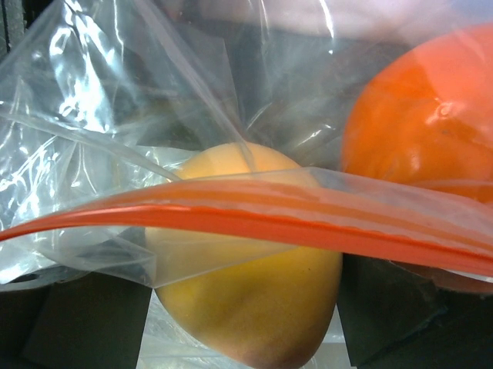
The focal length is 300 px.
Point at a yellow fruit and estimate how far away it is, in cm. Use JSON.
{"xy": [246, 284], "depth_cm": 9.9}
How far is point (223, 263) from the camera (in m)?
0.100
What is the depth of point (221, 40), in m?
0.159
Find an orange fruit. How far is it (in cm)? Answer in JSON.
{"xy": [424, 116], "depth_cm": 13.2}
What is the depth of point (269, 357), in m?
0.099
